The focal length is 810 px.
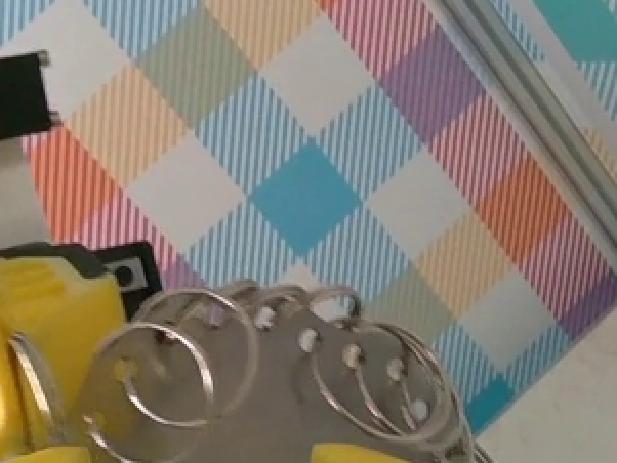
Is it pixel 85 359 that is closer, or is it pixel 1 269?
pixel 85 359

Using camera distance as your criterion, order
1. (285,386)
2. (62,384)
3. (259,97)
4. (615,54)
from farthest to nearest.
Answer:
(259,97) > (615,54) > (285,386) > (62,384)

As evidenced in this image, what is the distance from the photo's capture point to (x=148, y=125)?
2.464ft

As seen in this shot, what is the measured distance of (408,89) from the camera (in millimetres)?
835

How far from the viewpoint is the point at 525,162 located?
2.949 ft

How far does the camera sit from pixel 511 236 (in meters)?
0.91

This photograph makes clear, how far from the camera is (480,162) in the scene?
34.66 inches

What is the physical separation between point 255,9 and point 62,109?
0.682 feet

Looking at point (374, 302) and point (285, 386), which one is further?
point (374, 302)

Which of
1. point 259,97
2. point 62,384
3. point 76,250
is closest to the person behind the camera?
point 62,384

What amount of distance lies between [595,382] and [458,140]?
27.0 centimetres

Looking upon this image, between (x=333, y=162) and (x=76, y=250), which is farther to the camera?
(x=333, y=162)

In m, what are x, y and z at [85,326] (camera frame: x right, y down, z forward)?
(-0.040, 0.017, 0.142)

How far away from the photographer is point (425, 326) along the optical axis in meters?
0.90

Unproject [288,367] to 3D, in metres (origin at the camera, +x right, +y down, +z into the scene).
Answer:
(-0.004, 0.026, 0.157)

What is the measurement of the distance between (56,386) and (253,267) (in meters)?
0.69

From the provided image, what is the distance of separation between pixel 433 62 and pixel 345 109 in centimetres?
10.5

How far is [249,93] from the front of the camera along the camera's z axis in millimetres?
779

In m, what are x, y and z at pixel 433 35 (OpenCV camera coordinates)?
(0.124, -0.199, 0.832)

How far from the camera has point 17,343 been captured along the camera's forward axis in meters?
0.12

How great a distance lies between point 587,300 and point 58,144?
61.2cm

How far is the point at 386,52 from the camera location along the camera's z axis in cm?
81.9

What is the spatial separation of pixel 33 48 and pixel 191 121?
0.16 m
